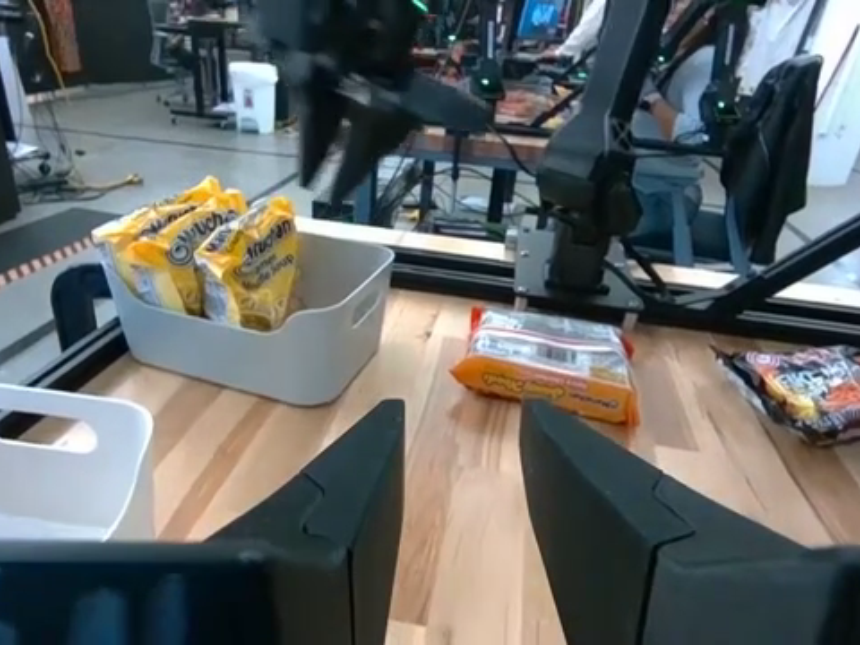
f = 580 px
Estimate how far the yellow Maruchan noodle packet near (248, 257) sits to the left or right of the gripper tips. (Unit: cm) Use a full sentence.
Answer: With respect to the gripper tips, the lateral displacement of the yellow Maruchan noodle packet near (248, 257) is 13.5 centimetres to the left.
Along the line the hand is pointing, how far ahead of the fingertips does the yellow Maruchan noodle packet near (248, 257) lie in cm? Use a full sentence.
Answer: The approach depth from the fingertips to the yellow Maruchan noodle packet near (248, 257) is about 31.8 centimetres.
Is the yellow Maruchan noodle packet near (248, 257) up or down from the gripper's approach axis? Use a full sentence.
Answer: To aim directly at the yellow Maruchan noodle packet near (248, 257), the end effector must shift, in its own frame, down.
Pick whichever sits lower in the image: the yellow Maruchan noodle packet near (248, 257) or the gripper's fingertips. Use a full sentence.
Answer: The gripper's fingertips are lower in the image.
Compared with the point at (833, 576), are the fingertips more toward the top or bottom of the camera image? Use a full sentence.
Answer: The fingertips are nearer the top of the camera image than the point at (833, 576).
